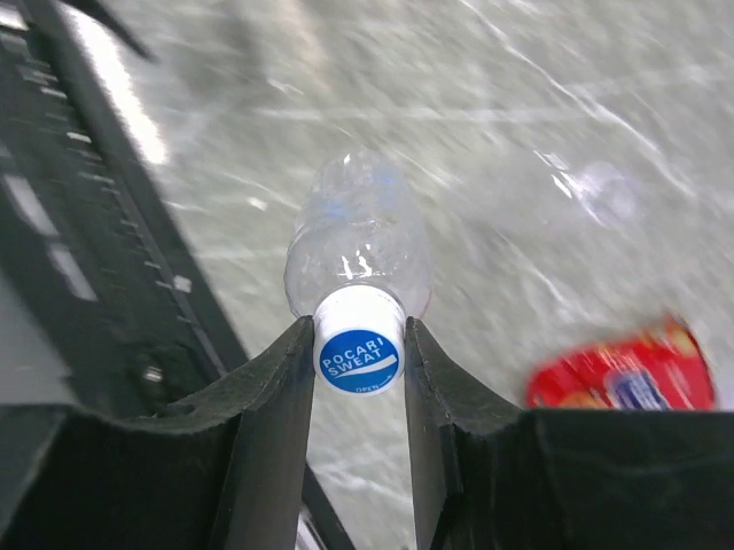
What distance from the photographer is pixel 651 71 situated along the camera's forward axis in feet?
1.52

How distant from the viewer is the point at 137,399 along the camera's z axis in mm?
422

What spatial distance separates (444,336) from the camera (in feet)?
1.56

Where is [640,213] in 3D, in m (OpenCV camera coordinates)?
(0.291, -0.065, 0.492)

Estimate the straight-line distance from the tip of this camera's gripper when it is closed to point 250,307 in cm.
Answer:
30.4

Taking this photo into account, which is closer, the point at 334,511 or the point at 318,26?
the point at 334,511

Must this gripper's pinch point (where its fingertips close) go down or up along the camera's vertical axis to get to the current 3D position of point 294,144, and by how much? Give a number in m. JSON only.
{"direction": "up", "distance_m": 0.135}

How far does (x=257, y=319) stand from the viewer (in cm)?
43.4

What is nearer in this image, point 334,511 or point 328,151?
point 334,511

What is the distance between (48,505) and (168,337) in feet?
1.41

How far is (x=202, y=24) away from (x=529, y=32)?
30.1cm

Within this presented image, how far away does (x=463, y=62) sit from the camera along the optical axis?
0.43m

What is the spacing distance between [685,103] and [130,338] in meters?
0.61

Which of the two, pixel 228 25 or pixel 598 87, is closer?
pixel 228 25

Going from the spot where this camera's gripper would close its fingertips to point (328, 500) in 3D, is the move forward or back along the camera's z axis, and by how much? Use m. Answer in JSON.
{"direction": "back", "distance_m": 0.074}

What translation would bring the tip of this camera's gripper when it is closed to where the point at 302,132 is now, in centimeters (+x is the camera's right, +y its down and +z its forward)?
(-6.1, -14.6, 26.1)

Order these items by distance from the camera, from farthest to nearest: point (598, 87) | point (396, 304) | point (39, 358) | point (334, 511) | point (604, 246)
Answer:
point (604, 246)
point (598, 87)
point (39, 358)
point (396, 304)
point (334, 511)

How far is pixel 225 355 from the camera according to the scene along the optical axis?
440mm

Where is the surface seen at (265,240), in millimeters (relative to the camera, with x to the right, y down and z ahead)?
(-103, -30, 422)

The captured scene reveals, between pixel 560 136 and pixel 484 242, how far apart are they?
132mm

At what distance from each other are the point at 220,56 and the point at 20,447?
1.379 feet

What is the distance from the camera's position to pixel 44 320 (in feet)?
1.30

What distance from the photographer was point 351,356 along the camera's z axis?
0.12 metres

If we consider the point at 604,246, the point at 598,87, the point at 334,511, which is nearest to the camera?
the point at 334,511

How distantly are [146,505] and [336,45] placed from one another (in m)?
0.43

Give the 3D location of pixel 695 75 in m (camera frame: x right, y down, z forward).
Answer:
(0.340, -0.209, 0.473)

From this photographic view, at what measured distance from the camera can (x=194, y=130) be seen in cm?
39.3
